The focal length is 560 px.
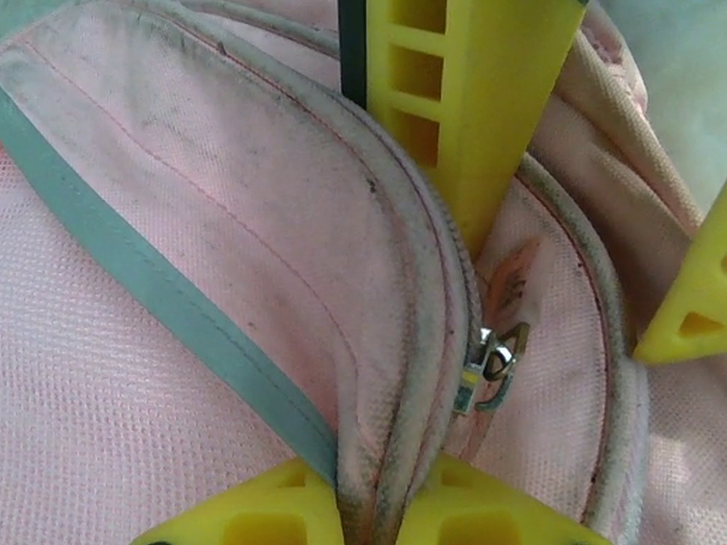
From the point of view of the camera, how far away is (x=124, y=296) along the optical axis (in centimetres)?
13.3

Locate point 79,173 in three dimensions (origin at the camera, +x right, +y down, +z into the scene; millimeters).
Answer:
(-75, -26, 146)

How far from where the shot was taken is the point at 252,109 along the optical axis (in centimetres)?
12.2

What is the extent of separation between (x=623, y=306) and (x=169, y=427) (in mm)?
93

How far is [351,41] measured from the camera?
0.10 metres

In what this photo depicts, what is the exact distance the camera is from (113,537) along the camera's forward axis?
0.11m

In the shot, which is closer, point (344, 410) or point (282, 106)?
point (344, 410)

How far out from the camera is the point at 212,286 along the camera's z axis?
116 millimetres

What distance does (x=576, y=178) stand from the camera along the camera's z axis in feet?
0.41

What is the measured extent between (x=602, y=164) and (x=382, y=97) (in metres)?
0.06

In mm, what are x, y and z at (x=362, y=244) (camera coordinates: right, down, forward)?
(0, -5, 92)

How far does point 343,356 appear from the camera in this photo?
0.09 meters

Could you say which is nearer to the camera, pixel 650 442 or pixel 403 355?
pixel 403 355

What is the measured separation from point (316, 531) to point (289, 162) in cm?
7.1

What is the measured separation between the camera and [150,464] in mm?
114

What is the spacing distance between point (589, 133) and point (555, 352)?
0.06 meters
